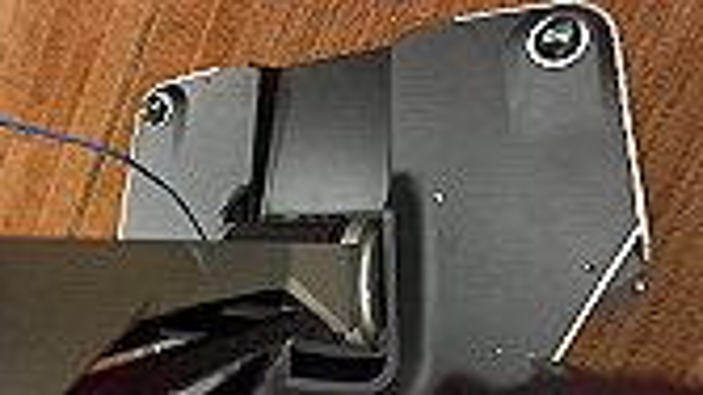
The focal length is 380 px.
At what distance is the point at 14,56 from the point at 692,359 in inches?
66.76

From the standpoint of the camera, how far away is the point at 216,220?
1.651 ft

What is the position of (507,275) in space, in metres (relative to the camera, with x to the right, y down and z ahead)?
(0.153, 0.077, 0.376)

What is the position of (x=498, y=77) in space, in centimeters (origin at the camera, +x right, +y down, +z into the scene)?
(15.9, -13.0, 41.3)

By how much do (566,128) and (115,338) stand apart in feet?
1.340

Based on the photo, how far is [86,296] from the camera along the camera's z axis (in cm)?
13.7

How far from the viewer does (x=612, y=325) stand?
1.825 ft

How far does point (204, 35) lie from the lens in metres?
0.900

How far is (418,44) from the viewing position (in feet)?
1.467

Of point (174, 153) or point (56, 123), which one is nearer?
point (174, 153)

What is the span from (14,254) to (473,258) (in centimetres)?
35.5

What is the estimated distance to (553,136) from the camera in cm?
38.7

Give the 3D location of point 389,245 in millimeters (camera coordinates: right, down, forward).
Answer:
(36, 46, 364)

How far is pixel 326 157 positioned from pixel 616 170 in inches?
12.56

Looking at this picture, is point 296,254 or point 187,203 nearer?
point 296,254

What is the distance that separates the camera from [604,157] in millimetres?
370

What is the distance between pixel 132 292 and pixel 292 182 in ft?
1.191

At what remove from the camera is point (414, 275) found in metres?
0.396

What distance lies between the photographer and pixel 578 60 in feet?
1.276

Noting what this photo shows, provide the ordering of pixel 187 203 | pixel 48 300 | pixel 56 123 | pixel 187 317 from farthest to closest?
pixel 56 123 > pixel 187 203 > pixel 187 317 > pixel 48 300

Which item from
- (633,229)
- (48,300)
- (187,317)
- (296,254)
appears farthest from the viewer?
(633,229)

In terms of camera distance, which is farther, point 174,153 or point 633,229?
point 174,153

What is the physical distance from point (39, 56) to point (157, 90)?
2.645 ft
